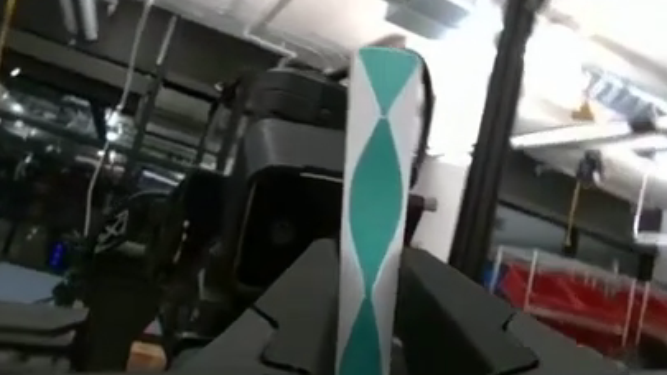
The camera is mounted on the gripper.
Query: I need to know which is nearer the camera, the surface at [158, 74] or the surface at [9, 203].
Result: surface at [9, 203]
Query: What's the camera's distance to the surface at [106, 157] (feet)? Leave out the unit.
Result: 14.1
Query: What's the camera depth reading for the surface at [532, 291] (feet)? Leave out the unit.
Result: 14.1
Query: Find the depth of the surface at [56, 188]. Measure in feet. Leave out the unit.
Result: 13.5
